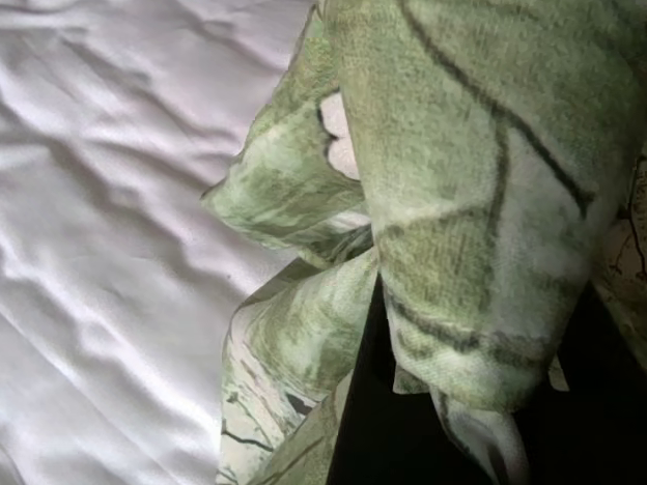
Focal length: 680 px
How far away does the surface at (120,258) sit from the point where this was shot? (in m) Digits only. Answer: 0.360
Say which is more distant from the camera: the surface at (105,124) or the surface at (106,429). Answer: surface at (105,124)
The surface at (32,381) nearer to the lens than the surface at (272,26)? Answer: Yes
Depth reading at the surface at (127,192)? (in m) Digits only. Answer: 0.382
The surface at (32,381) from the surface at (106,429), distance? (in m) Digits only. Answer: 0.045
